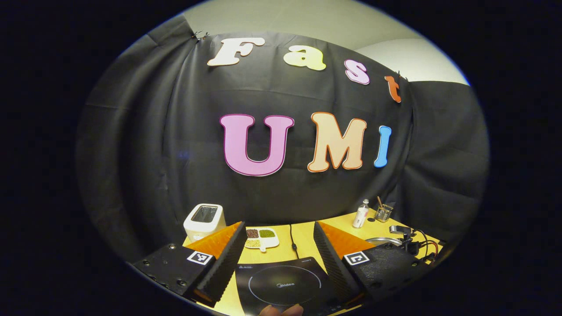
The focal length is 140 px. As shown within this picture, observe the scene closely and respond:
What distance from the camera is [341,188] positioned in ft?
2.26

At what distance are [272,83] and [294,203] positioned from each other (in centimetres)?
66.2

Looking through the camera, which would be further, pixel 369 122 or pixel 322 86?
pixel 369 122

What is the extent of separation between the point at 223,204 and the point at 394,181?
3.657 ft

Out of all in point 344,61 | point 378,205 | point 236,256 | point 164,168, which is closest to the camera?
point 236,256

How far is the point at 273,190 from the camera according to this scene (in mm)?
641

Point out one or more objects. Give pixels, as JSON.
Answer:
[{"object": "induction cooktop", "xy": [283, 286]}]

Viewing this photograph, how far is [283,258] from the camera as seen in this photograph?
0.40 meters

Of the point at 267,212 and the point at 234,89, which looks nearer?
the point at 234,89

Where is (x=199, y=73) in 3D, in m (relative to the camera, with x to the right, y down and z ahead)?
(-0.407, -0.498, 0.486)

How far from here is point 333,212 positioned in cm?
71.7

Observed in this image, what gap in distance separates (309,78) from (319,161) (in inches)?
18.15

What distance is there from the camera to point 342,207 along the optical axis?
72.1 centimetres

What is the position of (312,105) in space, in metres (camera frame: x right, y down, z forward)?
(0.146, -0.288, 0.586)

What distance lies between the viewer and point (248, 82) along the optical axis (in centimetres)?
53.1

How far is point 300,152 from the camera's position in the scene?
620 mm

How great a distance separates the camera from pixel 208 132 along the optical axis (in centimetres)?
55.2

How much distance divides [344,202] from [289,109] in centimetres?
63.0
